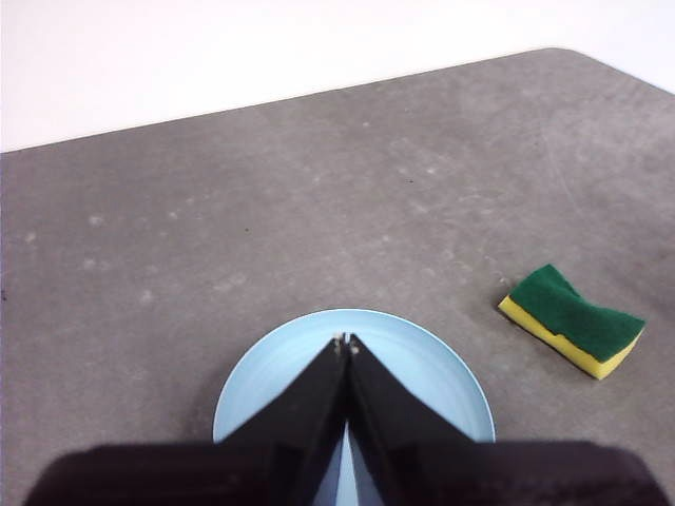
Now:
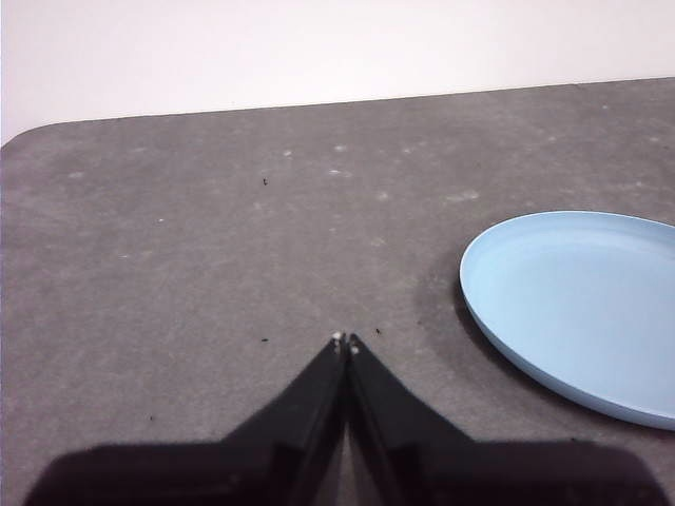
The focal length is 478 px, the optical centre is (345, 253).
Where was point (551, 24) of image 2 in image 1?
[309, 35]
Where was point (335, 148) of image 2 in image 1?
[90, 220]
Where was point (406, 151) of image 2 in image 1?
[172, 215]
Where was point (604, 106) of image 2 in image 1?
[365, 124]
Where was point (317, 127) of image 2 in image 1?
[67, 183]
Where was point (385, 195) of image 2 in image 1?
[148, 294]
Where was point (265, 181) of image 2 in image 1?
[3, 295]
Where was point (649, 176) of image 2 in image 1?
[394, 225]
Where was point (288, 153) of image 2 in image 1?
[31, 237]
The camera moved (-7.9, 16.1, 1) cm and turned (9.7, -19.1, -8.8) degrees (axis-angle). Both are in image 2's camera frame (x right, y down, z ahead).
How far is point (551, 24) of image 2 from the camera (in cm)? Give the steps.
Match in image 1: (309, 35)
Lens distortion: small
Corrected for the turn = (309, 35) rotated by (-9.7, 19.1, 8.8) degrees = (496, 130)
Shift in y = 130 - 24 = 106 px
Pixels from centre = 130 - 253 = -123 px
Depth = (focal length · move down - pixels from centre · move ahead) / shift = (478 · 16.1 - (-123) · 1) / 106 = (7695.8 - (-123)) / 106 = 7818.8 / 106 = 73.8 cm
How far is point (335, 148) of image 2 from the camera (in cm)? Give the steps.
Match in image 1: (90, 220)
Lens distortion: small
Corrected for the turn = (90, 220) rotated by (-9.7, 19.1, 8.8) degrees = (271, 278)
Shift in y = 278 - 148 = 130 px
Pixels from centre = 278 - 253 = 25 px
Depth = (focal length · move down - pixels from centre · move ahead) / shift = (478 · 16.1 - 25 · 1) / 130 = (7695.8 - 25) / 130 = 7670.8 / 130 = 59.0 cm
